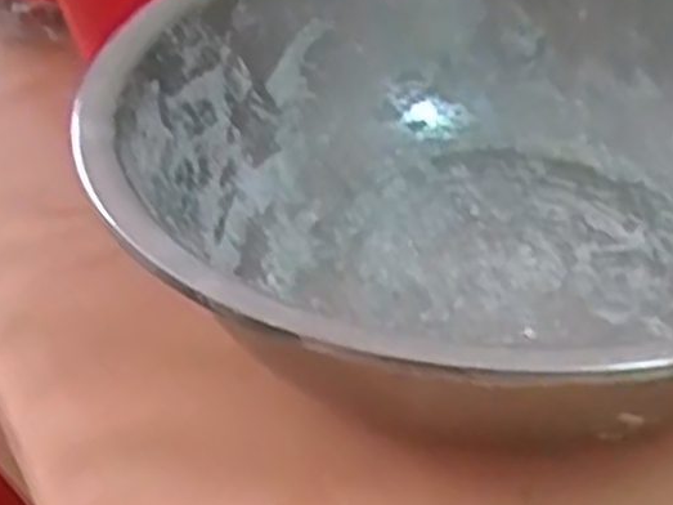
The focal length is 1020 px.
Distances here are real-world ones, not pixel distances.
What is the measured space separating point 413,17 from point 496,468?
27.8 centimetres

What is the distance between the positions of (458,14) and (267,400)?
25.7 centimetres

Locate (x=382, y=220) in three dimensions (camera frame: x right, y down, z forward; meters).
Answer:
(0.024, -0.015, 0.520)

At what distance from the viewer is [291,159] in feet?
1.796

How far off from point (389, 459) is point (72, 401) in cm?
14.2

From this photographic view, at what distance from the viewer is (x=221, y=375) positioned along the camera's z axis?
43.3 cm

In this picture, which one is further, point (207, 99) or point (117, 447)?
point (207, 99)

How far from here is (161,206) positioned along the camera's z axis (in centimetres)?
45.3

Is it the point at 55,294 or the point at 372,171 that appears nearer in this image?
the point at 55,294

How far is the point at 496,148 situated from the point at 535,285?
116 mm

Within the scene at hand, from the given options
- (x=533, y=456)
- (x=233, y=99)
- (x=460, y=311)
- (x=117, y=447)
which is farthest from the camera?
(x=233, y=99)

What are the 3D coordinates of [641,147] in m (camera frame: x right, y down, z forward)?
(0.161, -0.055, 0.542)

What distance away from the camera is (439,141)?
56.9 cm

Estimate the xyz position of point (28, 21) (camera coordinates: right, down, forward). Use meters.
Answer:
(-0.201, -0.150, 0.697)

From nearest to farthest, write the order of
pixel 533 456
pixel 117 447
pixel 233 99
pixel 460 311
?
1. pixel 533 456
2. pixel 117 447
3. pixel 460 311
4. pixel 233 99

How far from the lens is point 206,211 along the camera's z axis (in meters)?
0.487

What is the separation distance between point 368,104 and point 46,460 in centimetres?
26.2

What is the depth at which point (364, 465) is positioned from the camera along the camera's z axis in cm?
39.5

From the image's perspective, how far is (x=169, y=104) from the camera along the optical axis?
48.3cm

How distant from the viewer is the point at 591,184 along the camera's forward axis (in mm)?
528

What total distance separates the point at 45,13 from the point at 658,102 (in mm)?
406

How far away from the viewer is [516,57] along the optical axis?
1.893 ft

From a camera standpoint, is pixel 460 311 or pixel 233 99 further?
pixel 233 99
